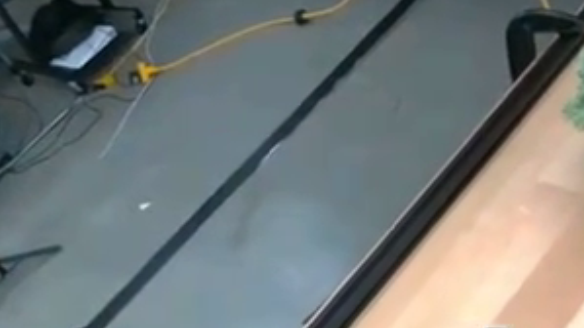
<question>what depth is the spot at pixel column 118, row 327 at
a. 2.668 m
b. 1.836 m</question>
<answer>b</answer>
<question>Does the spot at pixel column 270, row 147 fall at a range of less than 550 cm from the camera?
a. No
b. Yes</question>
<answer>b</answer>
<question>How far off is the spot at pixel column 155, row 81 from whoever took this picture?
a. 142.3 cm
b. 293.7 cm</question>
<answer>b</answer>
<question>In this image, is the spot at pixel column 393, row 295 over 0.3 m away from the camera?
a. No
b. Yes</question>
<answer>b</answer>
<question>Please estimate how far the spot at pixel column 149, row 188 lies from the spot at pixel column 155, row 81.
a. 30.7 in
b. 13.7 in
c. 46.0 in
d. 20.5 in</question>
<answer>a</answer>
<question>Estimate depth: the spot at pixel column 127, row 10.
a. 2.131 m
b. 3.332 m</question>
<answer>b</answer>
